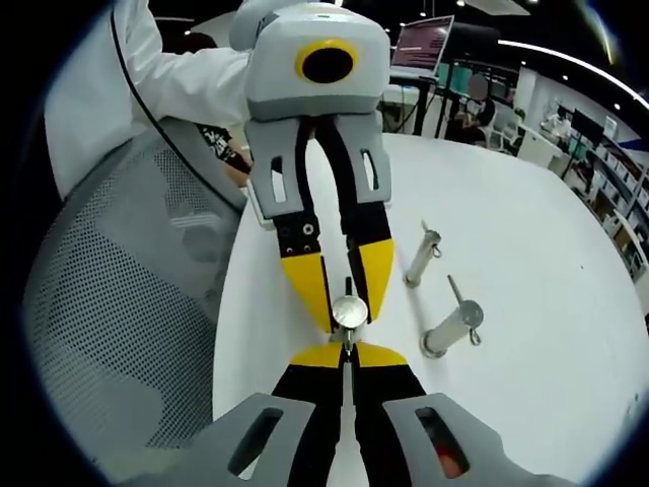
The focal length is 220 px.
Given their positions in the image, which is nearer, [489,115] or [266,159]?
[266,159]

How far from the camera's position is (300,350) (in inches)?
6.16

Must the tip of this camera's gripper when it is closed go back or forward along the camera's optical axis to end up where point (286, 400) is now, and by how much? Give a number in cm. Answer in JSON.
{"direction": "back", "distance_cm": 7.0}

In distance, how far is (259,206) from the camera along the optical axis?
10.5 cm

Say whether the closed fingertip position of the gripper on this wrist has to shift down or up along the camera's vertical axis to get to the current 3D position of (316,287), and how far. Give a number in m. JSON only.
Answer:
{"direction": "up", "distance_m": 0.042}

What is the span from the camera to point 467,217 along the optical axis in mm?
276

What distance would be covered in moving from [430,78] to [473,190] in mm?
362

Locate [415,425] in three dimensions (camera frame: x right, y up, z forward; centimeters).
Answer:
(2.2, -5.0, 4.3)

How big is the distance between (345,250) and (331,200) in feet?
0.296

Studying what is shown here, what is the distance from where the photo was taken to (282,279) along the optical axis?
20.1 cm

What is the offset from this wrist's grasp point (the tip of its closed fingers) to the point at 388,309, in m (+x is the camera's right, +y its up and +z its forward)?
(0.041, 0.008, 0.057)

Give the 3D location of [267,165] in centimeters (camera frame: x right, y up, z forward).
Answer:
(-3.8, 4.4, 10.4)

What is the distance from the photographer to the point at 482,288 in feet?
0.641

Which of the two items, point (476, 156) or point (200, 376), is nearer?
point (200, 376)

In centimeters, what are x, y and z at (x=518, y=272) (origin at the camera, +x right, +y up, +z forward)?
(23.8, -3.1, 20.9)

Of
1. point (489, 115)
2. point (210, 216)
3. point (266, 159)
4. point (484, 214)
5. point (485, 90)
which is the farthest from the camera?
point (489, 115)

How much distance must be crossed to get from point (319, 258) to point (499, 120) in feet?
9.335

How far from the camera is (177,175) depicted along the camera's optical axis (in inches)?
7.49

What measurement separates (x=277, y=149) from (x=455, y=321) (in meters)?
0.146

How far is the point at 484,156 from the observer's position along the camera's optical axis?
0.472 m

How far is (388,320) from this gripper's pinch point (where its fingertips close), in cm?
6.4

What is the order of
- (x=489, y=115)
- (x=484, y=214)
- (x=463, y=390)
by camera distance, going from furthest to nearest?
(x=489, y=115) > (x=484, y=214) > (x=463, y=390)

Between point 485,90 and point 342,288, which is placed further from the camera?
point 485,90

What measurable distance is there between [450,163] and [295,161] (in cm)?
41.8

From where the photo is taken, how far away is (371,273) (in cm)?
11.5

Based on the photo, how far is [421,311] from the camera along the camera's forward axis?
181 millimetres

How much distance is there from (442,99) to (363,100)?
1915mm
